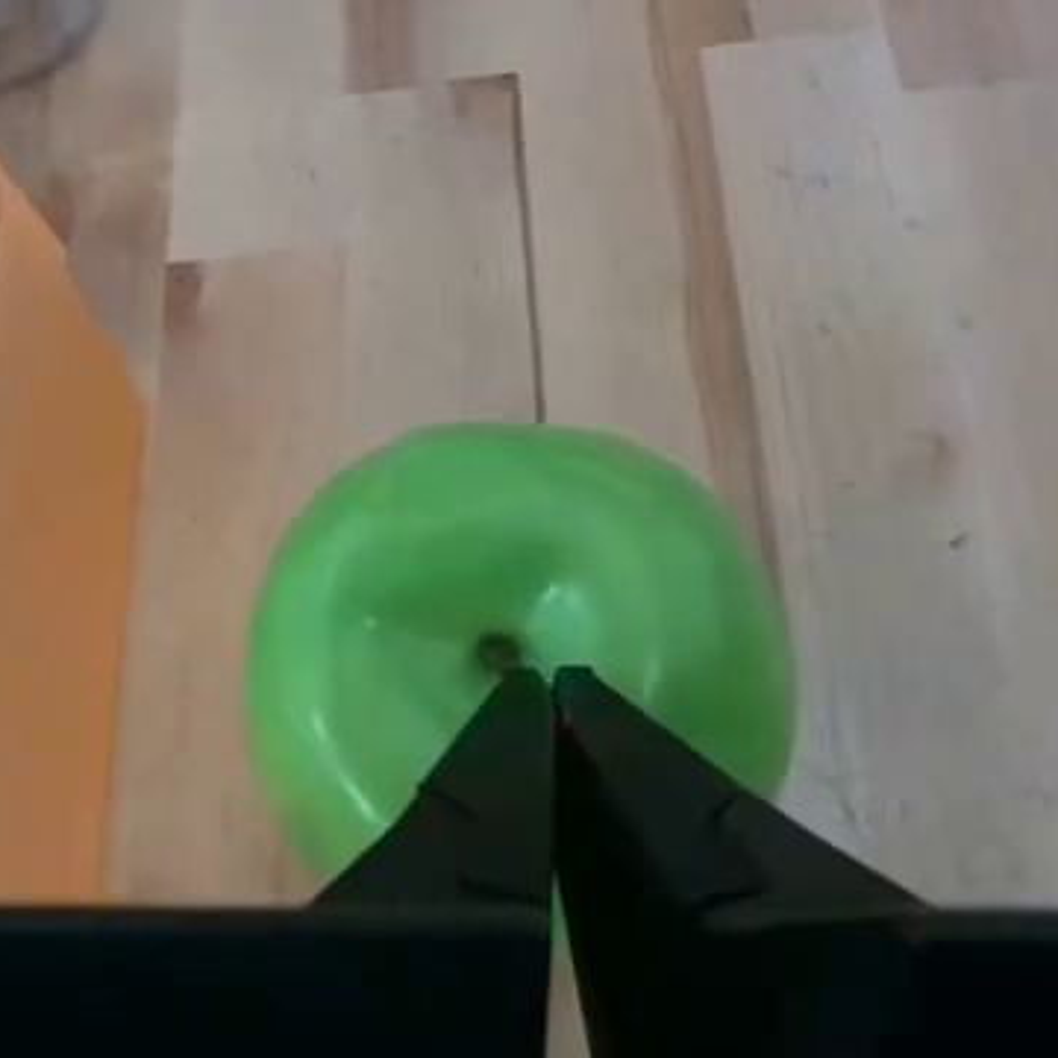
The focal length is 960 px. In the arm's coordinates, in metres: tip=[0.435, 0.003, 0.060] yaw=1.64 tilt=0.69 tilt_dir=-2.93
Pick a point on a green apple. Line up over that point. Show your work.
Green apple: at (509, 545)
Spot straight below the gripper: (568, 767)
Gap right in the picture ≈ -0.005 m
Gap up in the picture ≈ 0.020 m
Picture right, in the arm's axes = (cos(yaw), sin(yaw)) = (cos(1.64), sin(1.64)) = (-0.069, 0.998)
Picture up, in the arm's axes = (-sin(yaw), cos(yaw)) = (-0.998, -0.069)
Move = gap right * picture right + gap up * picture up = -0.005 * (-0.069, 0.998) + 0.020 * (-0.998, -0.069) = (-0.020, -0.006) m
New position = tip + move = (0.435, 0.003) + (-0.020, -0.006) = (0.415, -0.003) m
Distance to move = sqrt((-0.020)^2 + (-0.006)^2) = 0.021 m
Lined up before moving (within 0.02 m)? 0.021 >= 0.02, so no
